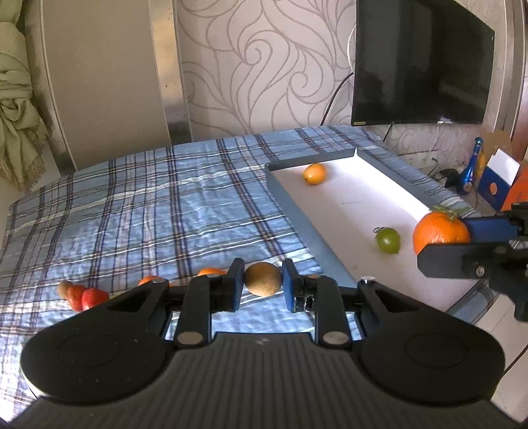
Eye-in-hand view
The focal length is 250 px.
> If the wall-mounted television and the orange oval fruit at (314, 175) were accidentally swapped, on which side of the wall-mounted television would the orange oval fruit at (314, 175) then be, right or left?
right
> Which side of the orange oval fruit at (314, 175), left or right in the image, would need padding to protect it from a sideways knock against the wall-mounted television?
right
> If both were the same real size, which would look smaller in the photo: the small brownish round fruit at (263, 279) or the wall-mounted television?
the wall-mounted television
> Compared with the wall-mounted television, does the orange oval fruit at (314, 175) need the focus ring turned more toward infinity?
no
